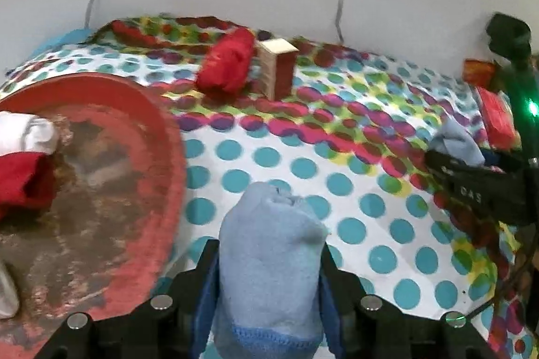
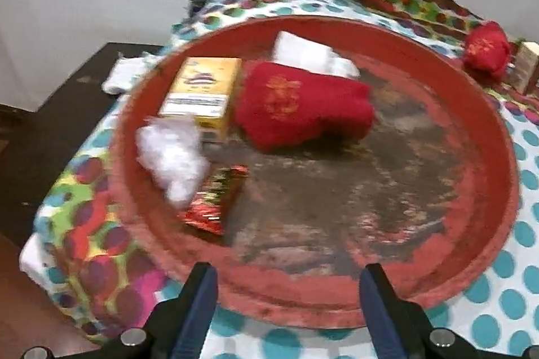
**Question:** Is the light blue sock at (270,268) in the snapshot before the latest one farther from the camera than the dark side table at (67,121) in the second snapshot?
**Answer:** no

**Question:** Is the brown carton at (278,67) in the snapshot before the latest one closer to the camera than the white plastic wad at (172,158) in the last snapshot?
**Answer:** no

